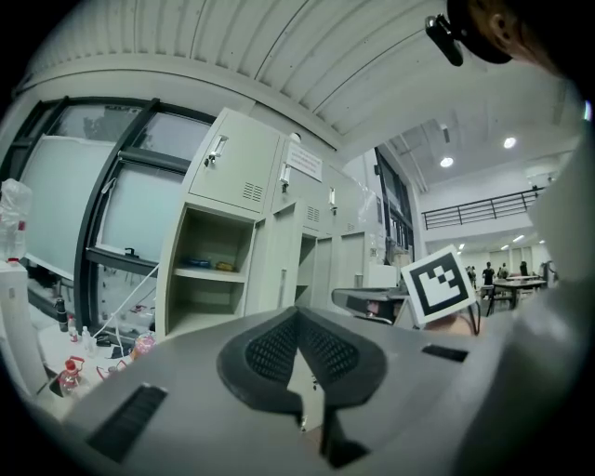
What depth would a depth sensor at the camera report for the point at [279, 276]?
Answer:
About 32.3 centimetres.
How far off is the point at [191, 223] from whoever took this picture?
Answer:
About 66.9 centimetres.
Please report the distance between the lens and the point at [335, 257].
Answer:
About 53.0 centimetres.
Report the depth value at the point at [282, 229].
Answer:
About 34.3 centimetres.
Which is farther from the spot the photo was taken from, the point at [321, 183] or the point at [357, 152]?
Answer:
The point at [357, 152].
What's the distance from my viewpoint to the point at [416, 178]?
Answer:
About 446.8 centimetres.
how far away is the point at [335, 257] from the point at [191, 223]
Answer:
About 75.9 centimetres.
